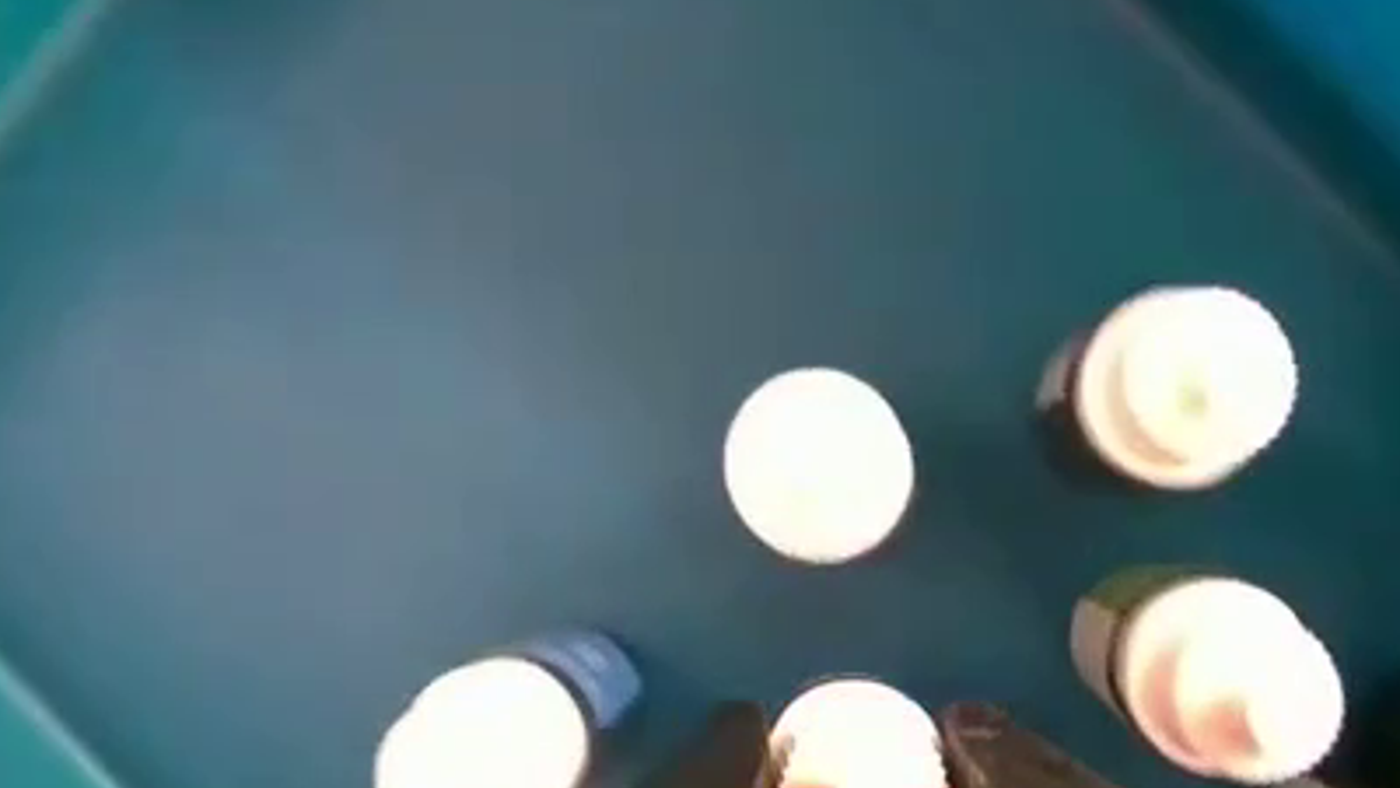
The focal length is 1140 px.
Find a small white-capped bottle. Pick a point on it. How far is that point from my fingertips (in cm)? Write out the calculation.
Where the fingertips would meet: at (861, 744), depth ≈ 10.9 cm
Small white-capped bottle: at (1198, 653), depth ≈ 10.4 cm
Ahead = object depth - fingertip depth = 10.4 - 10.9 = -0.5 cm
Right of the fingertips ≈ 3.1 cm
Down from the fingertips ≈ -0.9 cm
Total distance = √(ahead² + right² + down²) = √((-0.5)² + 3.1² + (-0.9)²) = 3.3 cm
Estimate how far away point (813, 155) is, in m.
0.142
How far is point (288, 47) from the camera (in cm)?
14.9
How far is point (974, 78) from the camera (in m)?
0.139
